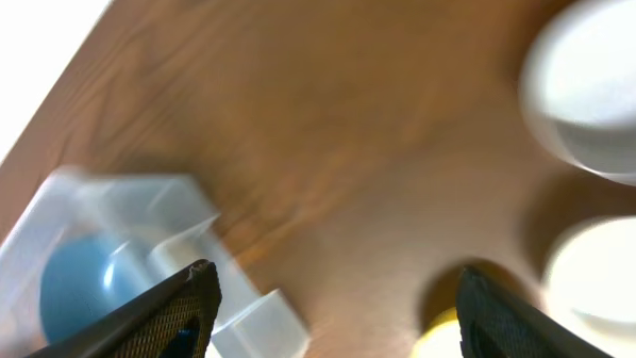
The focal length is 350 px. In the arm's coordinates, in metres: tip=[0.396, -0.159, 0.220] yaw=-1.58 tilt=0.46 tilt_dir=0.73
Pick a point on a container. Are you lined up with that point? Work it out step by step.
Container: at (156, 214)
Spot straight below the gripper: (416, 182)
Gap right in the picture ~ -0.244 m
Gap up in the picture ~ -0.038 m
Picture right, in the arm's axes = (cos(yaw), sin(yaw)) = (cos(-1.58), sin(-1.58)) = (-0.009, -1.000)
Picture up, in the arm's axes = (-sin(yaw), cos(yaw)) = (1.000, -0.009)
Move = gap right * picture right + gap up * picture up = -0.244 * (-0.009, -1.000) + (-0.038) * (1.000, -0.009) = (-0.036, 0.244) m
New position = tip + move = (0.396, -0.159) + (-0.036, 0.244) = (0.360, 0.085) m
Length of the move = sqrt((-0.036)**2 + 0.244**2) = 0.247 m
Lined up (within 0.02 m)? 0.247 >= 0.02, so no
